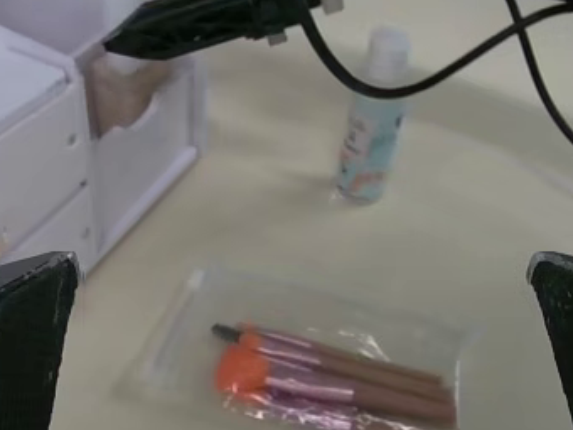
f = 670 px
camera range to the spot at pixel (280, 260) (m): 0.389
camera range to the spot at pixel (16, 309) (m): 0.075
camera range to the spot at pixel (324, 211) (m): 0.424
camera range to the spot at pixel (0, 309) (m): 0.071
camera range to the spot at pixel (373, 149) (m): 0.407
